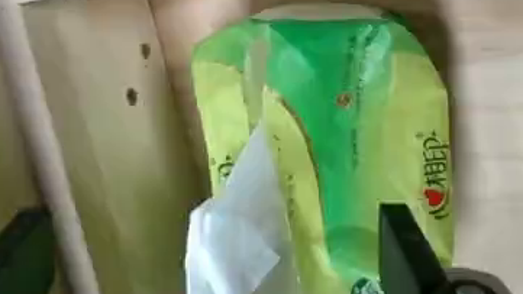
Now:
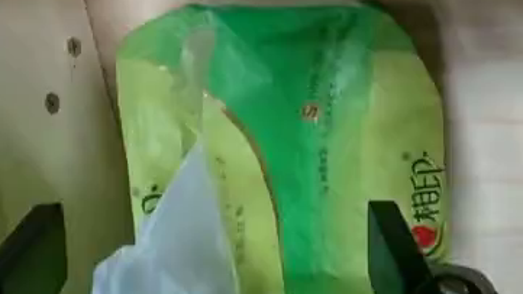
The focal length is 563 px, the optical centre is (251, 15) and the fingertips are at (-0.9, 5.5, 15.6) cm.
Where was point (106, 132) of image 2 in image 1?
[172, 120]
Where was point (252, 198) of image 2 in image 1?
[300, 167]
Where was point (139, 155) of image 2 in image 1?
[216, 134]
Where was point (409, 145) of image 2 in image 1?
[421, 127]
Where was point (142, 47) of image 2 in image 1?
[213, 51]
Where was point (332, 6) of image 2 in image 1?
[359, 19]
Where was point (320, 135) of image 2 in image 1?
[352, 119]
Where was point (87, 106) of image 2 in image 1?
[157, 98]
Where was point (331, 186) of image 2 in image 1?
[360, 158]
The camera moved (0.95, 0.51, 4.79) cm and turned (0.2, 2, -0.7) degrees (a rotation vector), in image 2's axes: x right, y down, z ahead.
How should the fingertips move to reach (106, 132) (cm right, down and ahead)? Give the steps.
Same point in image 1: (172, 120)
Lens distortion: small
Without the rotation = (172, 120) rotated by (-0.2, -2, 0.7) degrees = (150, 122)
Disparity in x = 150 - 106 = 44 px
Pixels from centre = 150 - 251 = -101 px
Depth = (focal length · move right - pixels from centre · move ahead) / disparity = (563 · 0.95 - (-101) · 4.79) / 44 = (534.85 - (-483.79)) / 44 = 1018.64 / 44 = 23.2 cm
Right of the camera = (x - centre x) · depth / focal length = (106 - 251) · 23.2 / 563 = -6.0 cm
Down from the camera = (y - centre y) · depth / focal length = (132 - 15) · 23.2 / 563 = 4.8 cm
From the fingertips = (right, down, depth) - fingertips = (-6.0, 4.8, 23.2) - (-0.9, 5.5, 15.6) = (-5.1, -0.7, 7.6) cm
Between the fingers? no
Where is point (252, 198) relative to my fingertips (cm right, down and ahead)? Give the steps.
Same point in image 1: (300, 167)
Lens distortion: small
Without the rotation = (300, 167) rotated by (-0.2, -2, 0.7) degrees = (278, 169)
Disparity in y = 169 - 198 = -29 px
Pixels from centre = 169 - 15 = 154 px
Depth = (focal length · move down - pixels from centre · move ahead) / disparity = (563 · 0.51 - 154 · 4.79) / (-29) = (287.13 - 737.66) / (-29) = -450.53 / (-29) = 15.5 cm
Right of the camera = (x - centre x) · depth / focal length = (252 - 251) · 15.5 / 563 = 0.0 cm
Down from the camera = (y - centre y) · depth / focal length = (198 - 15) · 15.5 / 563 = 5.0 cm
From the fingertips = (right, down, depth) - fingertips = (0.0, 5.0, 15.5) - (-0.9, 5.5, 15.6) = (0.9, -0.5, -0.1) cm
Between the fingers? yes
